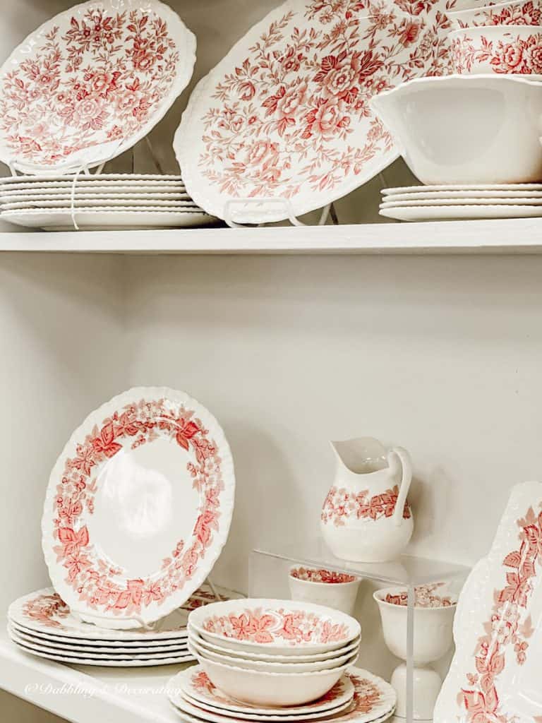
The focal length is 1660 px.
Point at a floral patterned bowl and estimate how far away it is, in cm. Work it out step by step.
Position in the image: (274, 626)
Opposite edges: (188, 622), (359, 630)
Size in pixels = √((359 − 188)² + (630 − 622)²) = 171 px
Physical size ≈ 16.4 cm
Distance from the camera = focal length × physical size / size in pixels = 1660 × 16.4 / 171 = 159.2 cm
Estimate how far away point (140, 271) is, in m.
1.952
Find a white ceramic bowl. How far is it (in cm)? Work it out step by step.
Position in the image: (270, 665)
Opposite edges: (189, 651), (354, 658)
Size in pixels = √((354 − 189)² + (658 − 651)²) = 165 px
Physical size ≈ 15.0 cm
Distance from the camera = focal length × physical size / size in pixels = 1660 × 15.0 / 165 = 150.9 cm
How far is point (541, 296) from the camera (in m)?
1.580
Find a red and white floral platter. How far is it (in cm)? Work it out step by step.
Position in the image: (137, 507)
Opposite edges: (98, 624), (178, 392)
Size in pixels = √((178 − 98)² + (624 − 392)²) = 245 px
Physical size ≈ 26.3 cm
Distance from the camera = focal length × physical size / size in pixels = 1660 × 26.3 / 245 = 178.2 cm
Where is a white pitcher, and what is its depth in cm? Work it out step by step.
Position in the image: (368, 502)
Opposite edges: (364, 561), (371, 438)
Size in pixels = √((371 − 364)² + (561 − 438)²) = 123 px
Physical size ≈ 12.0 cm
Distance from the camera = focal length × physical size / size in pixels = 1660 × 12.0 / 123 = 162.0 cm
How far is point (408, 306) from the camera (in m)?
1.684
